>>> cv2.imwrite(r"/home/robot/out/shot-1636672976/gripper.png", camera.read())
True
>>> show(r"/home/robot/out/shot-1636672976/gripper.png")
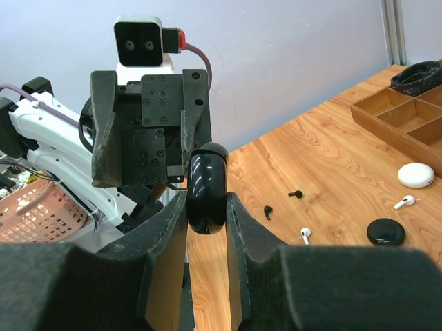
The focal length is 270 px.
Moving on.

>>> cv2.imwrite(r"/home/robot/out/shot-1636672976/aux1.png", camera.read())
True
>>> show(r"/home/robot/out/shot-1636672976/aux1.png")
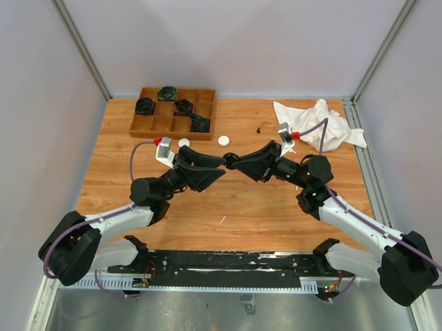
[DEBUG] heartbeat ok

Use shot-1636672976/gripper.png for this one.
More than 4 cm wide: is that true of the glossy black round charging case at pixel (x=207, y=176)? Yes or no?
No.
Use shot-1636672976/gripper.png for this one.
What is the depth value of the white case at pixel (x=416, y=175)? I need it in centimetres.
43.5
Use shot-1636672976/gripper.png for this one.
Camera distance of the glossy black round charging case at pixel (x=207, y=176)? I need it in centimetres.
13.2
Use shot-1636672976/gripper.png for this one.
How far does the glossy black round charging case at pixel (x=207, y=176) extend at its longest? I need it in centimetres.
4.8
